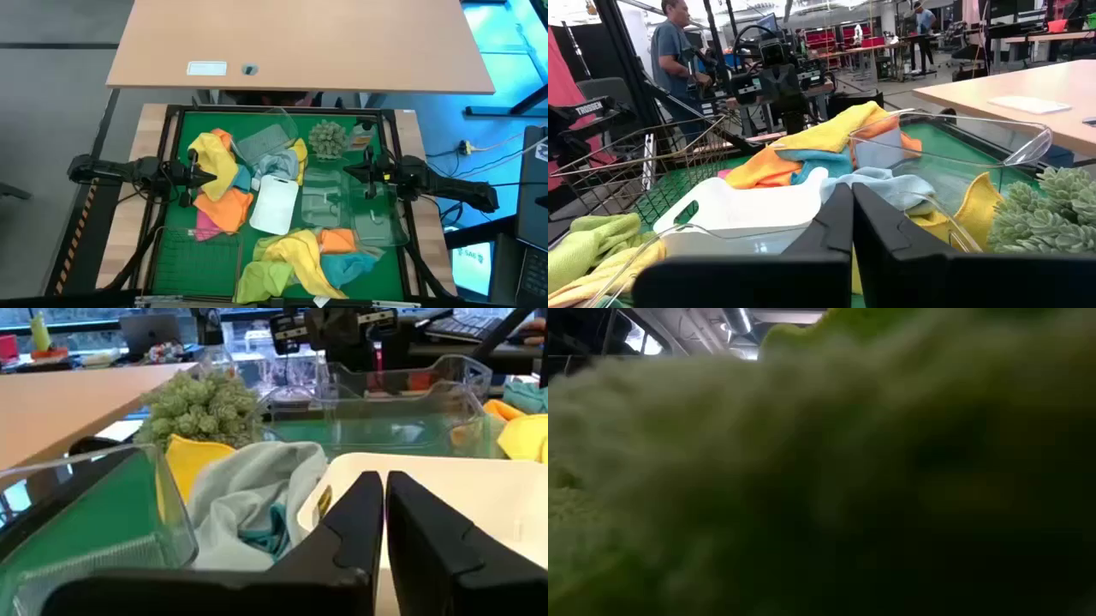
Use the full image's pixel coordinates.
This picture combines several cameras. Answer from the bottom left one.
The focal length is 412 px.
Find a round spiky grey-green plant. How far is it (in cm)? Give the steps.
Pixel: (199, 408)
Edge pixels: (150, 412), (257, 407)
Apparent size = sqrt((257 - 150)**2 + (412 - 407)**2) = 107 px
Physical size ~ 12.5 cm
Distance = focal length * physical size / apparent size = 412 * 12.5 / 107 = 48.1 cm
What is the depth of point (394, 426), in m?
0.623
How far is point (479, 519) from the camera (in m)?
0.367
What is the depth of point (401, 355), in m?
1.078
